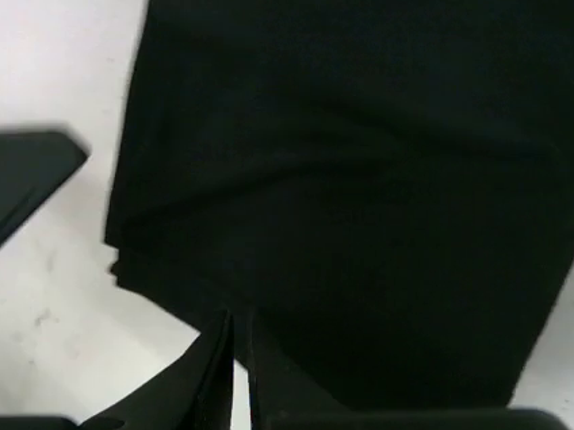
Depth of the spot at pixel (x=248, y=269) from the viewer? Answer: 0.232 m
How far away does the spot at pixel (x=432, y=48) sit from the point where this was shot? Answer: 0.184 m
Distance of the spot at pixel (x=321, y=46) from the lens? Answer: 0.210 m
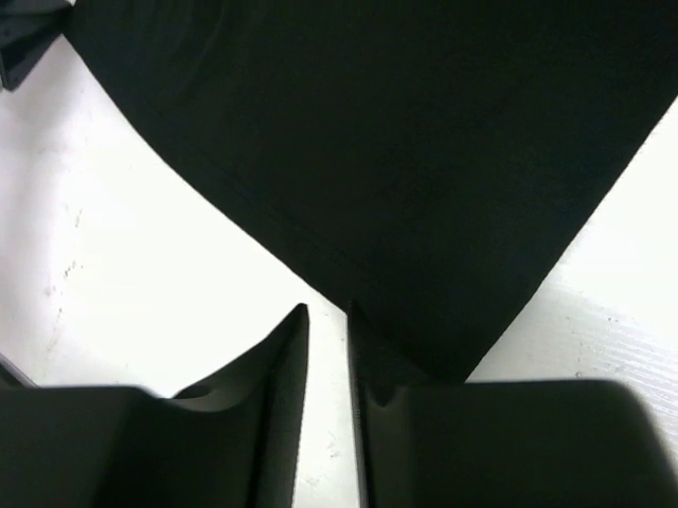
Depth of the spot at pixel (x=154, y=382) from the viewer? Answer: 0.290 m
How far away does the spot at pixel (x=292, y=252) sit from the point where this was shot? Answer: 0.222 m
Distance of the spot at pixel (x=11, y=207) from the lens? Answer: 0.416 m
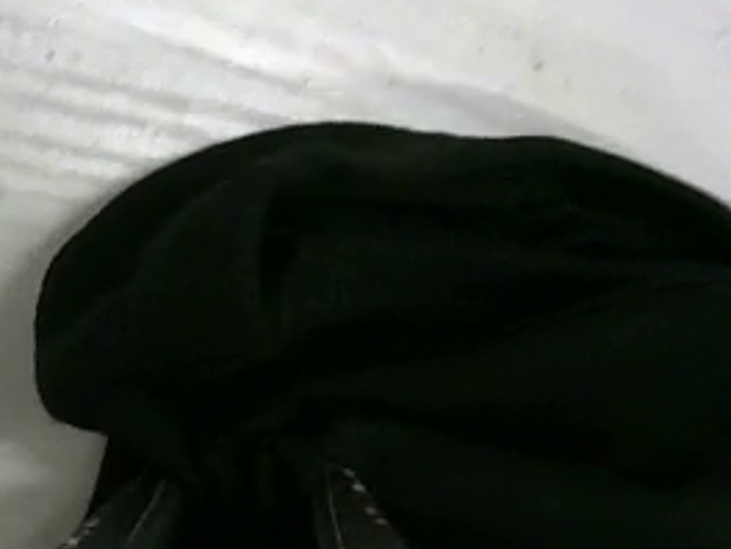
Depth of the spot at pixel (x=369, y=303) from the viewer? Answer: 0.167 m
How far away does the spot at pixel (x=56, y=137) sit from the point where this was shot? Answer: 0.154 m
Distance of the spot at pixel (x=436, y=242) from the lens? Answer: 0.173 m
